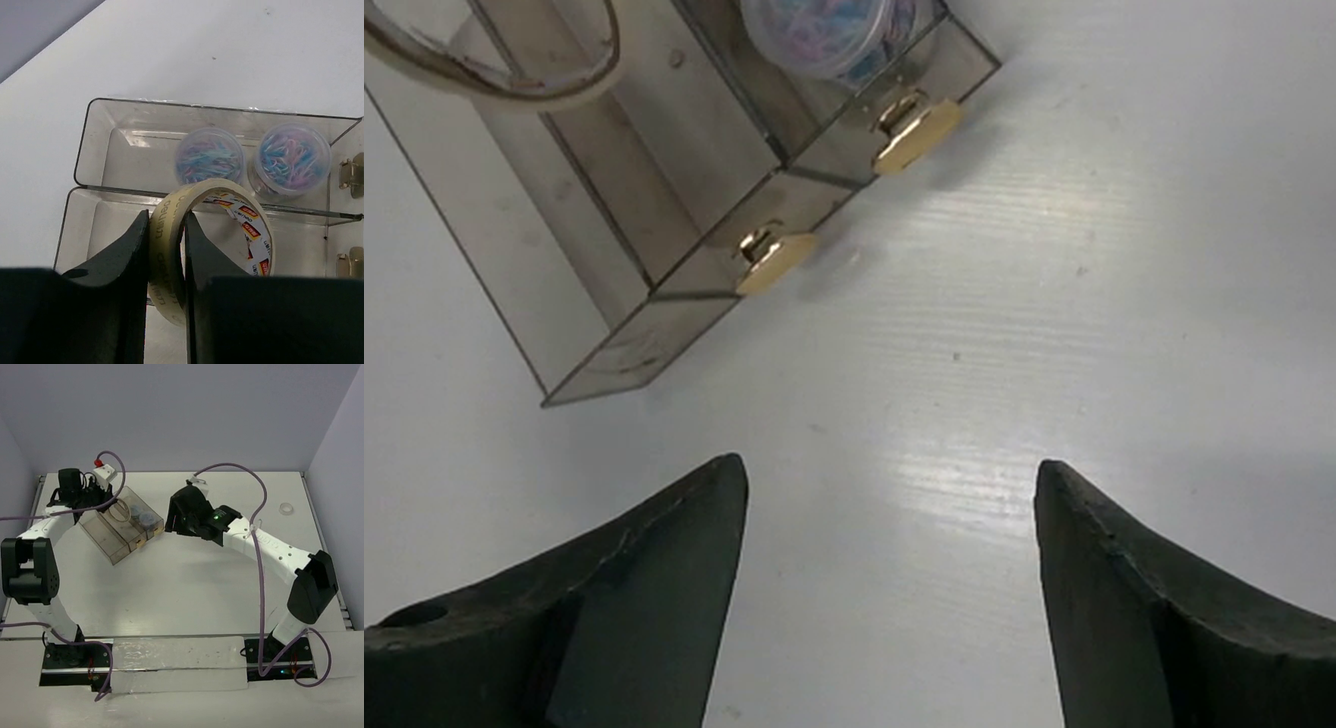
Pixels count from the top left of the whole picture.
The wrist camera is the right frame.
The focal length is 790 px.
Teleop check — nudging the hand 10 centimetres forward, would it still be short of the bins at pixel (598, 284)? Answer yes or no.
Yes
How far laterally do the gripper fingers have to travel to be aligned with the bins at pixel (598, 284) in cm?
Left 16.0 centimetres
